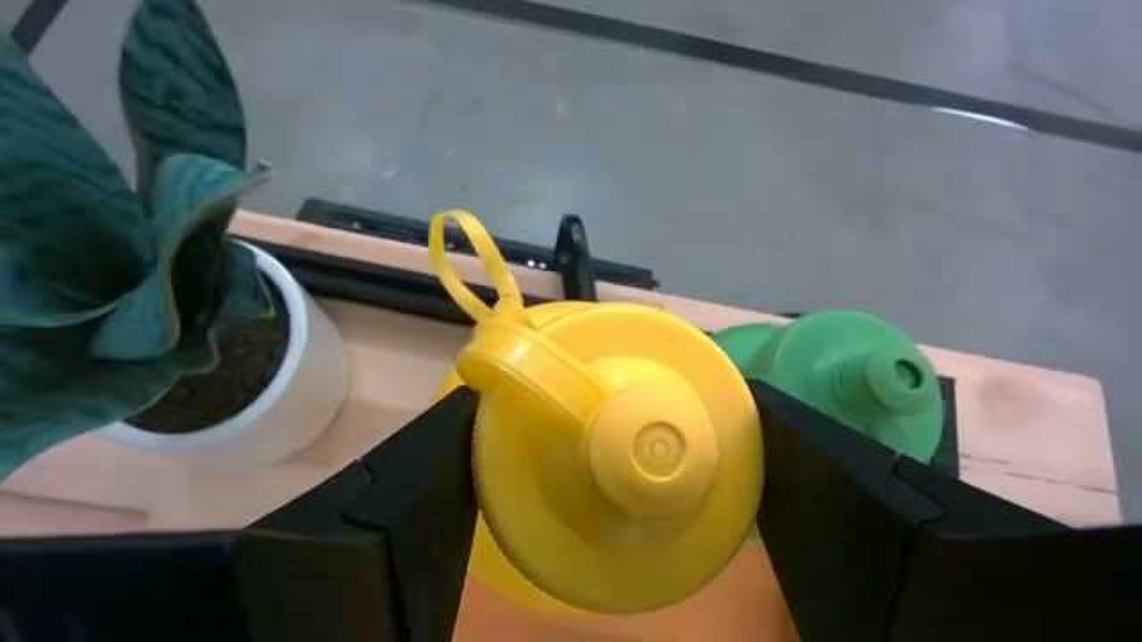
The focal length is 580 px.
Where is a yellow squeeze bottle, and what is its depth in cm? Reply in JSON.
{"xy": [616, 453], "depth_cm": 7.8}
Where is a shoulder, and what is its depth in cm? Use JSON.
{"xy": [520, 537], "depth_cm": 8.5}
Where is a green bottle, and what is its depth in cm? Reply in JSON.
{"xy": [860, 378], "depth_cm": 14.6}
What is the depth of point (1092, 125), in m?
1.551
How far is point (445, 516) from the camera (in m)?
0.077
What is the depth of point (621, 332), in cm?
9.1
